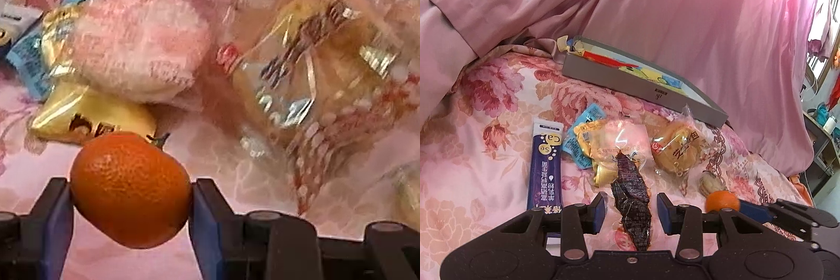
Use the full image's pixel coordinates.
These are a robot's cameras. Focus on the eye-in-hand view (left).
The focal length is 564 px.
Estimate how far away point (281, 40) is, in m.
0.251
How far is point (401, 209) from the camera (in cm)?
21.9
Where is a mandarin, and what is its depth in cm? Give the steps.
Location: (131, 191)
Opposite edges: (76, 155), (184, 227)
Apparent size = sqrt((184 - 76)^2 + (227 - 155)^2) = 130 px
True size: about 3.1 cm
Depth = focal length * true size / apparent size = 564 * 3.1 / 130 = 13.4 cm
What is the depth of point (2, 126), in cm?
28.9
